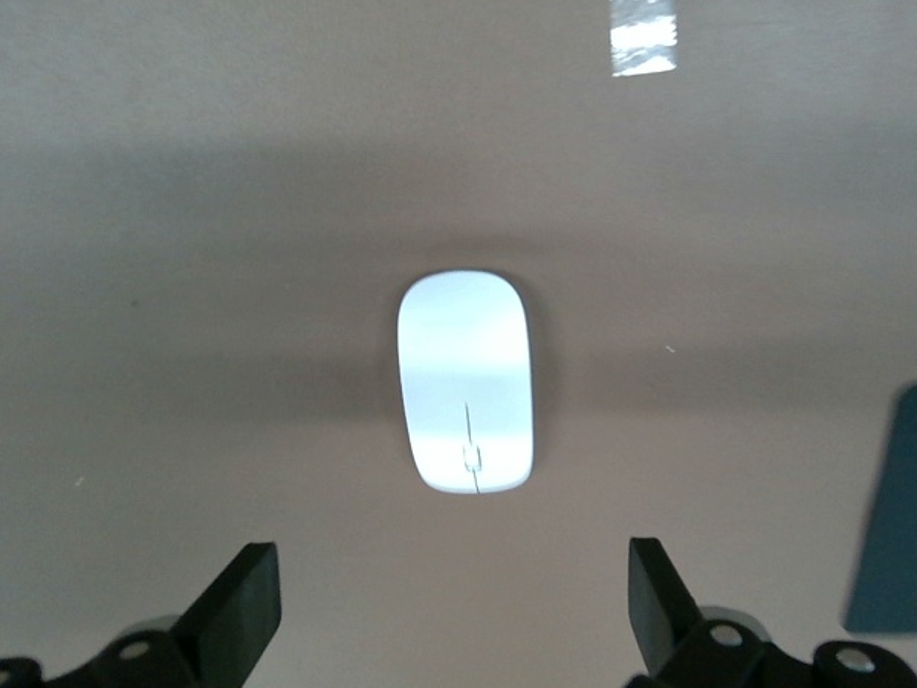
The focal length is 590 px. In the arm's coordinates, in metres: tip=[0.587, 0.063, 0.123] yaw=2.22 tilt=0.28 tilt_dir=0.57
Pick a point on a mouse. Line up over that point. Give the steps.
Mouse: pixel (463, 332)
Where the gripper would land: (475, 373)
Gap right in the picture ≈ -0.005 m
Gap up in the picture ≈ 0.020 m
Picture right, in the arm's axes = (cos(yaw), sin(yaw)) = (cos(2.22), sin(2.22)) = (-0.605, 0.797)
Picture up, in the arm's axes = (-sin(yaw), cos(yaw)) = (-0.797, -0.605)
Move = gap right × picture right + gap up × picture up = -0.005 × (-0.605, 0.797) + 0.020 × (-0.797, -0.605) = (-0.013, -0.016) m
Goal = tip + move = (0.587, 0.063) + (-0.013, -0.016) = (0.574, 0.047) m
Length of the move = √((-0.013)² + (-0.016)²) = 0.021 m
Lined up already (within 0.02 m)? 0.021 ≥ 0.02, so no
